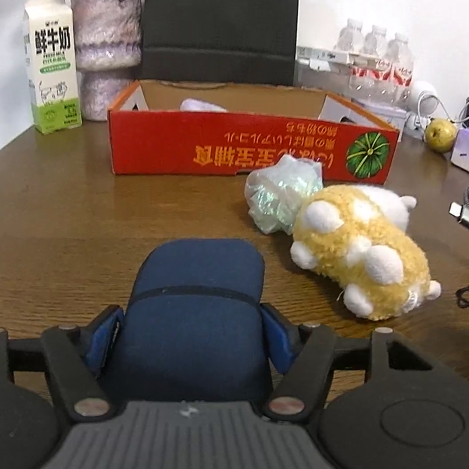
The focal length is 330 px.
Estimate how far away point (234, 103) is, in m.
0.521
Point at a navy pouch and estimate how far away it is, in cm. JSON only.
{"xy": [196, 300], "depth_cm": 13.2}
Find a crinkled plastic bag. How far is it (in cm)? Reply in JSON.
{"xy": [281, 194], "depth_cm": 23.2}
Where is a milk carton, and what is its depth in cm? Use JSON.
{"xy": [52, 65], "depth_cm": 44.7}
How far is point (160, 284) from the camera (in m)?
0.143
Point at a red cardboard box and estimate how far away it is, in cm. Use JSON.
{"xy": [249, 149], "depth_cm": 33.4}
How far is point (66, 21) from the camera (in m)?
0.422
